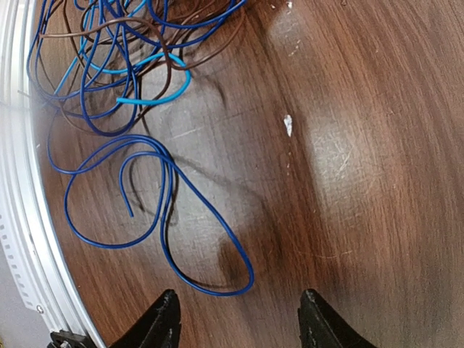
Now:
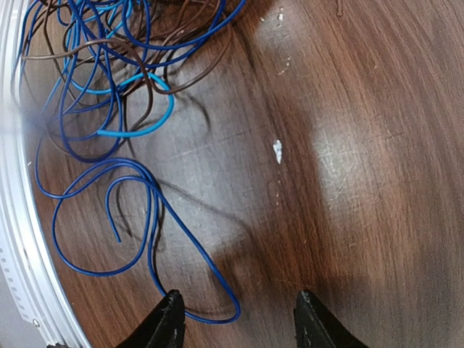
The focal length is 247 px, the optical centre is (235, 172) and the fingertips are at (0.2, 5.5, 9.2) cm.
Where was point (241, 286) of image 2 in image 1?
[252, 257]
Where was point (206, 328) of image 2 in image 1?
[216, 302]
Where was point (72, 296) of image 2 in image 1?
[78, 278]
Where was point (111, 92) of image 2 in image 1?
[127, 71]
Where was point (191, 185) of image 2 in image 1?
[205, 158]
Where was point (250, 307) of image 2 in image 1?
[261, 279]
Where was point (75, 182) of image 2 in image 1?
[88, 158]
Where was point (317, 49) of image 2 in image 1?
[323, 34]
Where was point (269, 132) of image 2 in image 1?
[280, 107]
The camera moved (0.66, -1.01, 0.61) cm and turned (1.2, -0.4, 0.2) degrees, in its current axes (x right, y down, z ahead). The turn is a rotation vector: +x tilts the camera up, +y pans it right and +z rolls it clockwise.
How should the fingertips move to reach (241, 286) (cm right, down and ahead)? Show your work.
Same point in image 1: (252, 257)
Lens distortion: too large to triangulate
Depth by eye ≈ 10.7 cm
Right of the camera ≈ 0.3 cm
Down from the camera ≈ 5.4 cm
Offset = (right, down, depth) - fingertips = (0.3, 5.4, 10.7) - (0.2, 5.5, 9.2) = (0.1, -0.1, 1.5) cm
Is that point where the fingertips would close? maybe
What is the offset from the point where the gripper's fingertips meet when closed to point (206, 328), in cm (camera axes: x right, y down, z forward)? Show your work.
Same point in image 1: (216, 302)
Lens distortion: too large to triangulate
Depth by eye ≈ 11.4 cm
Right of the camera ≈ -1.6 cm
Down from the camera ≈ 8.4 cm
Offset = (right, down, depth) - fingertips = (-1.6, 8.4, 11.4) - (0.2, 5.5, 9.2) = (-1.8, 2.9, 2.2) cm
Is that point where the fingertips would close? no
